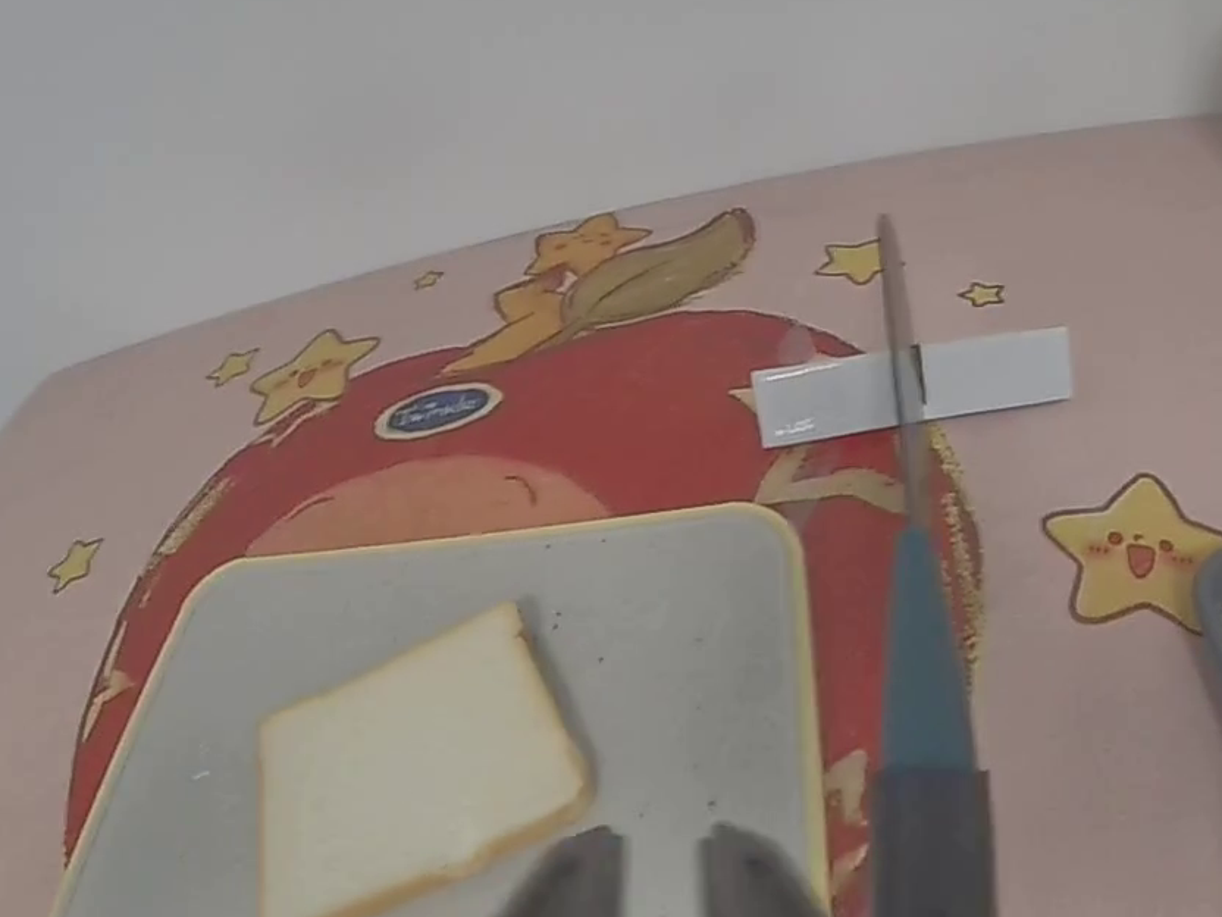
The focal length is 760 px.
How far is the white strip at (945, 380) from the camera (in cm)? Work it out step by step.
Real size ≈ 11.7 cm
Edge pixels: (755, 412), (1071, 360)
Size in the image = sqrt((1071 - 755)^2 + (412 - 360)^2) = 320 px
Depth = focal length * real size / size in the image = 760 * 11.7 / 320 = 27.8 cm
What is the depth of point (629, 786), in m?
0.199
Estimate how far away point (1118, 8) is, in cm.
36.5
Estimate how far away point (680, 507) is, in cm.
27.3
